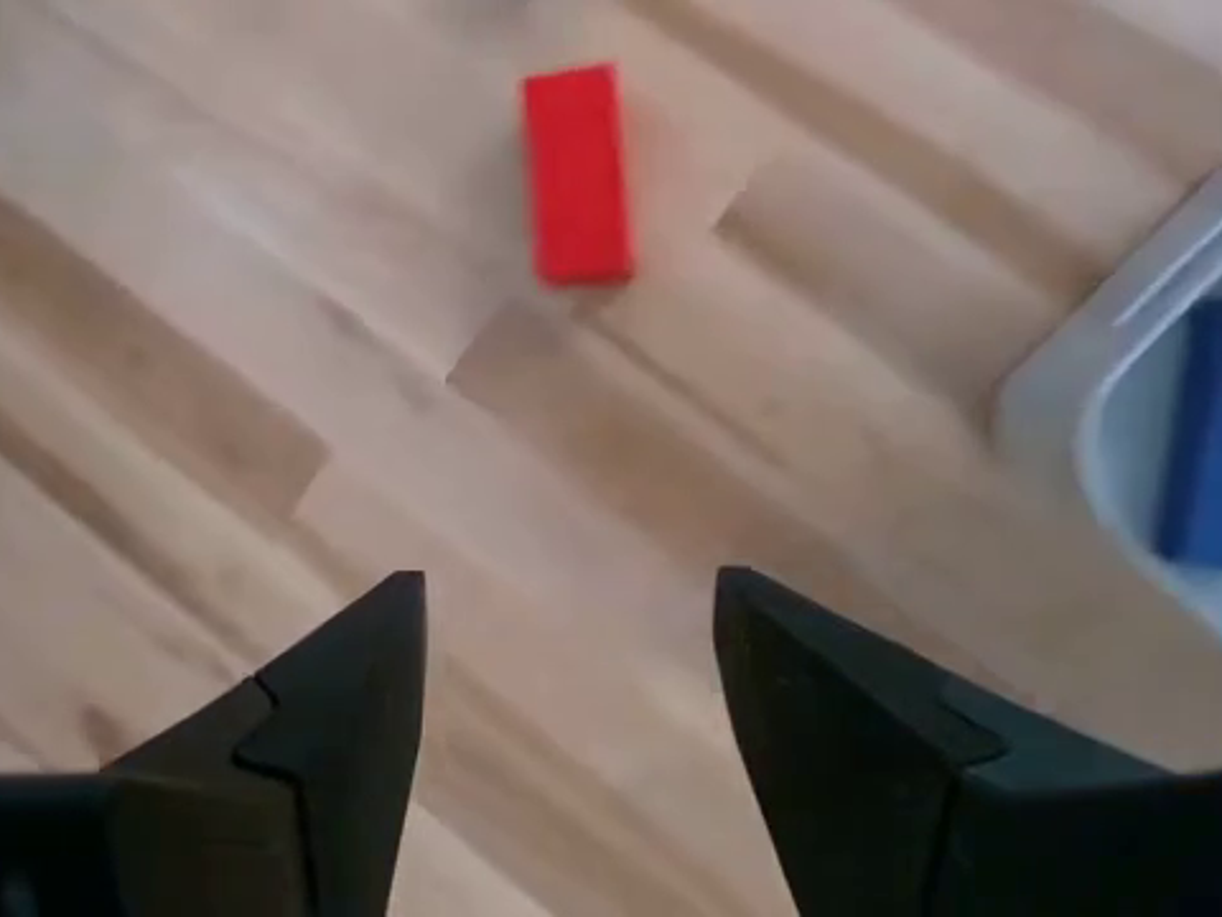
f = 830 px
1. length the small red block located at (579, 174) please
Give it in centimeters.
I'd put the small red block located at (579, 174) at 6 centimeters.
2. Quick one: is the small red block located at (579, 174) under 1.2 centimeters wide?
No
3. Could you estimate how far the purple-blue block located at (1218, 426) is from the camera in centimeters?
Approximately 23 centimeters.
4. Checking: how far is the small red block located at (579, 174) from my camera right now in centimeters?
I'd estimate 25 centimeters.
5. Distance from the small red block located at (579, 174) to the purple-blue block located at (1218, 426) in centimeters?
I get 19 centimeters.
